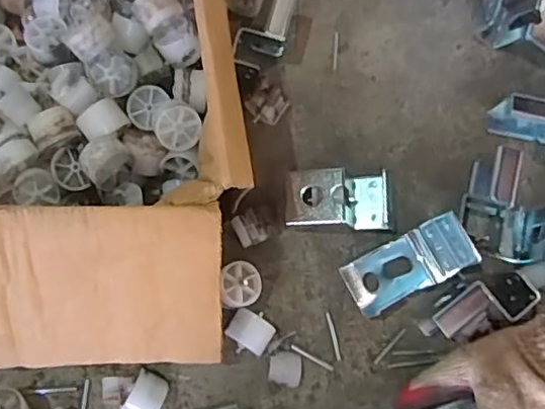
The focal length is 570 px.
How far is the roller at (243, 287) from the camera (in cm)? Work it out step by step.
Opposite edges: (241, 260), (241, 308)
True span ~ 3.8 cm
Apparent span = 308 - 260 = 48 px
Depth = focal length * true span / apparent span = 570 * 3.8 / 48 = 45.1 cm
